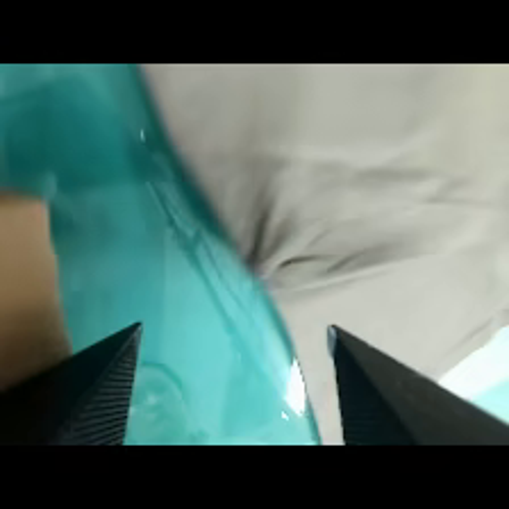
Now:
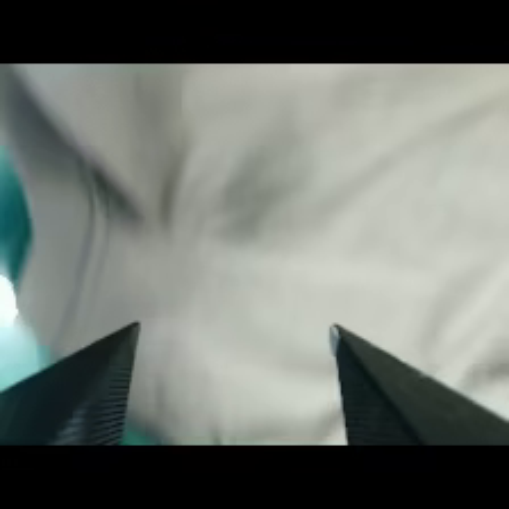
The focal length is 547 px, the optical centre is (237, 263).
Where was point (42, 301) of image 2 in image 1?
out of view
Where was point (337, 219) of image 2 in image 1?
out of view
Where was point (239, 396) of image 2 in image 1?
[204, 166]
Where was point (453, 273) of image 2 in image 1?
[469, 97]
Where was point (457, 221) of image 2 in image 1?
out of view
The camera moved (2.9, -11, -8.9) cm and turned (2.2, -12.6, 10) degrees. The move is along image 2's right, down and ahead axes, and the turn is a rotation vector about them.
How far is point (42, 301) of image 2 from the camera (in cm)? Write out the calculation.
Same point in image 1: out of view, so can't triangulate
Estimated depth ≈ 25.4 cm
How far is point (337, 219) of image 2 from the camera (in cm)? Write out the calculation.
Same point in image 1: out of view, so can't triangulate
Estimated depth ≈ 30.3 cm
